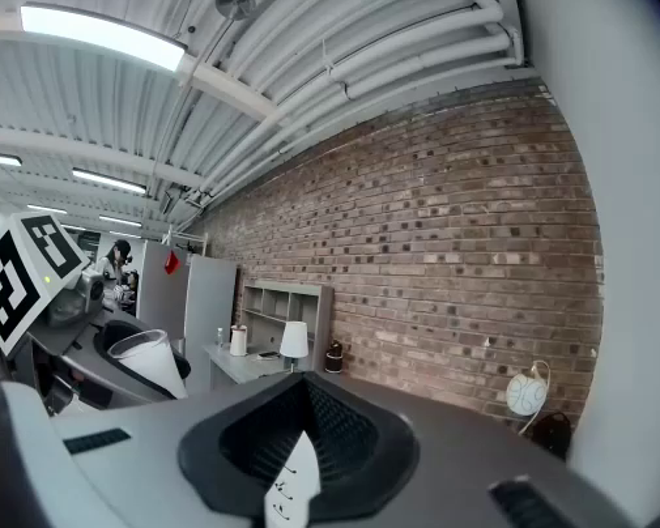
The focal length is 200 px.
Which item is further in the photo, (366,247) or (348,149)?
(348,149)

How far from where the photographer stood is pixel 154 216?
3706 millimetres

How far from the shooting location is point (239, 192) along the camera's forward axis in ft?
7.819

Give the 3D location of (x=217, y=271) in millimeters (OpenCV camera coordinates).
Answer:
(-1104, 61, 1760)

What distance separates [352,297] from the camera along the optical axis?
45.54 inches

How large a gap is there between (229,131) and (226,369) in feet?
7.534

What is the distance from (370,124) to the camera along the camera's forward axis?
1278 mm

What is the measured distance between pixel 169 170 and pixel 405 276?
129.33 inches

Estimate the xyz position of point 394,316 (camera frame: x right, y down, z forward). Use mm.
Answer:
(333, 268, 989)

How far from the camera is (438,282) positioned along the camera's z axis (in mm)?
891

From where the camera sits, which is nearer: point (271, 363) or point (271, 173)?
point (271, 363)

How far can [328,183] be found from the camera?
1423 millimetres

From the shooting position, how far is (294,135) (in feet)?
5.049

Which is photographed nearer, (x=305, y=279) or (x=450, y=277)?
(x=450, y=277)

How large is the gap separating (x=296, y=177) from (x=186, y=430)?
1856mm

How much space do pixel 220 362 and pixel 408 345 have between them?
1186mm

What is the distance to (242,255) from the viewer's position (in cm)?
203.9
